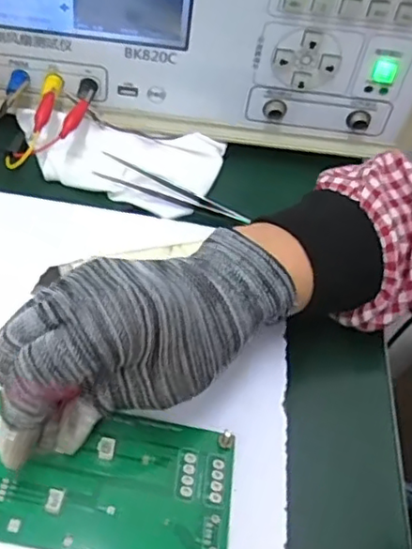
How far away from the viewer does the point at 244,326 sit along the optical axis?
28.0cm

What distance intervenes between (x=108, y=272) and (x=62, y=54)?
22.0cm

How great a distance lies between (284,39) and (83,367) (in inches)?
10.11

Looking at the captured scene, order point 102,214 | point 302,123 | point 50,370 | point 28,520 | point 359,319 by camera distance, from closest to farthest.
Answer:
point 50,370 < point 28,520 < point 359,319 < point 102,214 < point 302,123

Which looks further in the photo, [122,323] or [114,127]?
[114,127]

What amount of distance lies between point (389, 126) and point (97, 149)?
8.12 inches

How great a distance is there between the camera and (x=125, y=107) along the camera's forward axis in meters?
0.429

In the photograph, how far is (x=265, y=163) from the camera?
0.441m

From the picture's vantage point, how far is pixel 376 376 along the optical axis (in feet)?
1.218

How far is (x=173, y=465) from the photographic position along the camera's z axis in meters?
0.290

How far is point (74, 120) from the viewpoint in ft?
1.260

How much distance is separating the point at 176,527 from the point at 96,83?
292 millimetres

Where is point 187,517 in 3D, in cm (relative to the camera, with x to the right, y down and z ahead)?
(-0.9, 10.7, 27.8)

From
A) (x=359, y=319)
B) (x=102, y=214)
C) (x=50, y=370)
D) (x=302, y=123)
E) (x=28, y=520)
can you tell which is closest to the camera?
(x=50, y=370)

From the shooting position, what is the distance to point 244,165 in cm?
43.8

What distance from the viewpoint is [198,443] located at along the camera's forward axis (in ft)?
0.982

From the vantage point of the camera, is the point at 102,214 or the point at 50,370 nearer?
the point at 50,370

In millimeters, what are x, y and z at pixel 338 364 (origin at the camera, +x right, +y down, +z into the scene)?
(83, 56, 398)

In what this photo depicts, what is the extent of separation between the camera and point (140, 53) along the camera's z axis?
394 millimetres

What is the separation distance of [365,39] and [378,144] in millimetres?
83

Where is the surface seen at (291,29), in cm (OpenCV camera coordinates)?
(5.4, -15.6, 37.6)

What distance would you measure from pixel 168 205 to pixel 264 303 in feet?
0.468
